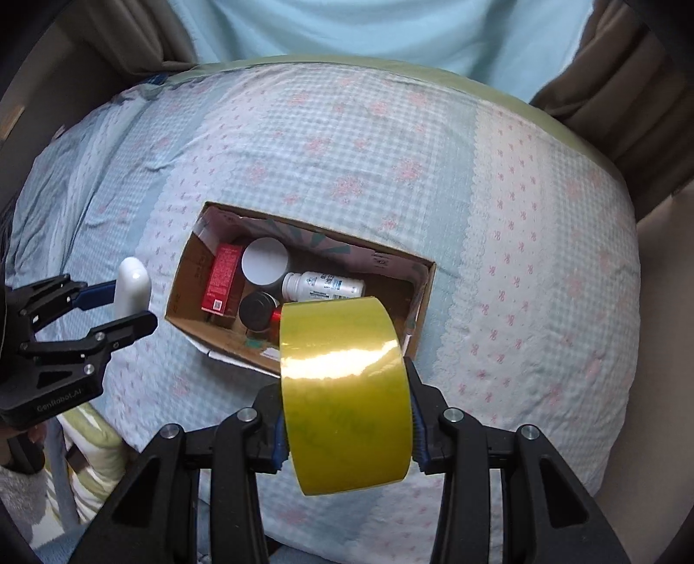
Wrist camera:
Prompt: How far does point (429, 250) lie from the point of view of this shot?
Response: 37.1 cm, roughly.

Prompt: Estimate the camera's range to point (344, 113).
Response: The depth is 42.0 cm.

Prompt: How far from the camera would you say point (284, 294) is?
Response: Approximately 34.7 cm.

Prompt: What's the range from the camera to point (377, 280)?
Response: The depth is 36.8 cm.

